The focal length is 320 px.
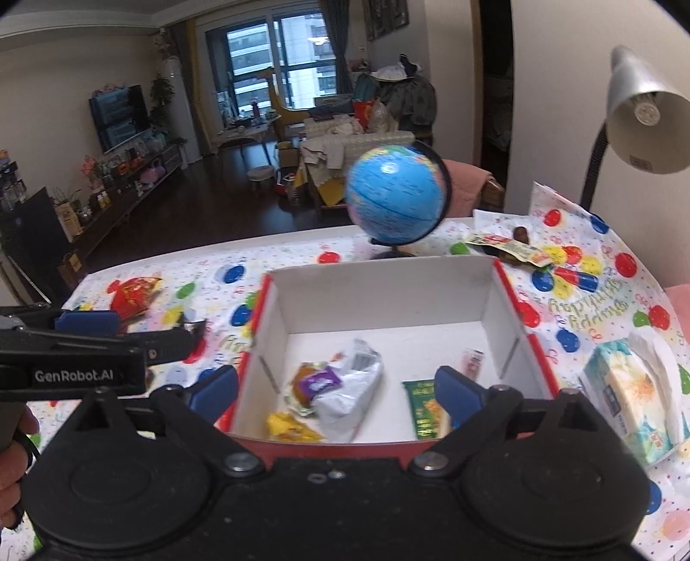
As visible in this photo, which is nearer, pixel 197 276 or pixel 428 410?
pixel 428 410

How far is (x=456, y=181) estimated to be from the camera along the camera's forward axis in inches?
30.37

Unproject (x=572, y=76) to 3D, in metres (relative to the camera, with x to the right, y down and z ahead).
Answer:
(0.603, -0.563, 0.512)

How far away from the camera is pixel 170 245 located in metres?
2.256

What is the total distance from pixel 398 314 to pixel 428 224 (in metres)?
0.125

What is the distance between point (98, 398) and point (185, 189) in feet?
12.384

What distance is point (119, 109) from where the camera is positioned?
8.771 feet

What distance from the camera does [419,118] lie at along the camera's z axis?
172.7cm

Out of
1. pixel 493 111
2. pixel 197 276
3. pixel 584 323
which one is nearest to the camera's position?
pixel 584 323

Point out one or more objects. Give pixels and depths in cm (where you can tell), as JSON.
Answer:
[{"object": "red-walled box", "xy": [524, 341], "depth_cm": 27.1}, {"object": "red-sided box", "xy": [505, 298], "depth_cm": 31.7}, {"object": "tissue pack", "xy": [630, 397]}, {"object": "globe", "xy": [395, 194], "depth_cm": 37.0}]

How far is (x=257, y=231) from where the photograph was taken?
2208 mm

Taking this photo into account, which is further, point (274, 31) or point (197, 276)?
point (274, 31)

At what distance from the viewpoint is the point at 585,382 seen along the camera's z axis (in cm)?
29.1

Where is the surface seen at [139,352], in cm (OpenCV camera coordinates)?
(-8.3, 2.4, 11.4)

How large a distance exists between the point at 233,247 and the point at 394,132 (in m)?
1.575

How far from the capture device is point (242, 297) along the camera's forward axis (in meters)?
0.512

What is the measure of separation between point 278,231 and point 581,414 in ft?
7.187

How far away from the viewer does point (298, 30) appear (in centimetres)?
342.2
